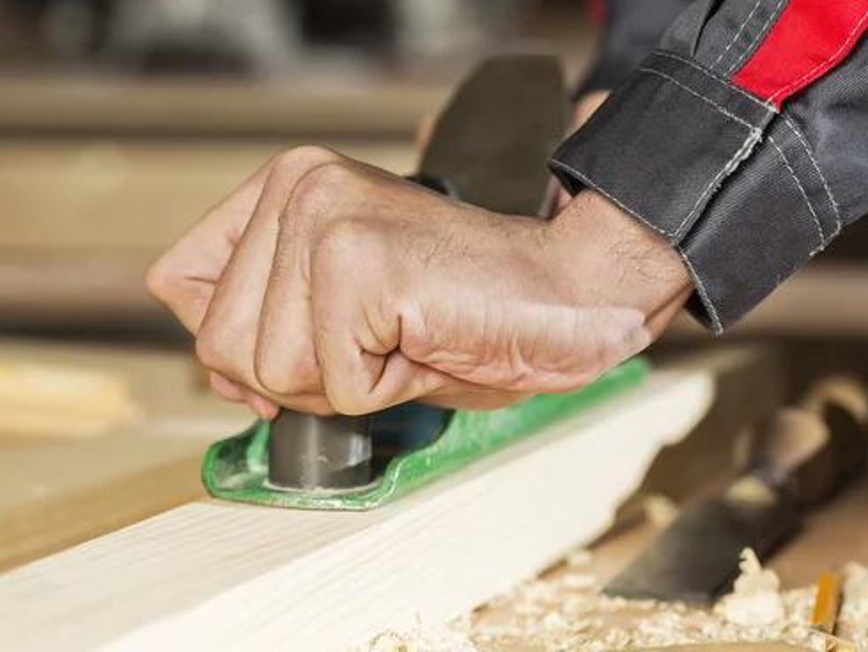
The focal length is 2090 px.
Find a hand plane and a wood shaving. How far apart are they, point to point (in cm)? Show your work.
Hand plane: at (415, 434), depth ≈ 73.4 cm
Wood shaving: at (753, 596), depth ≈ 68.2 cm
Offset across the image ≈ 12.4 cm
Depth offset = 73.4 - 68.2 = 5.2 cm
Total distance = sqrt(offset across the image^2 + depth offset^2) = sqrt(12.4^2 + 5.2^2) = 13.4 cm
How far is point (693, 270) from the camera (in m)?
0.656
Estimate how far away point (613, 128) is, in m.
0.659
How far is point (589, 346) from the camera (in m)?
0.651
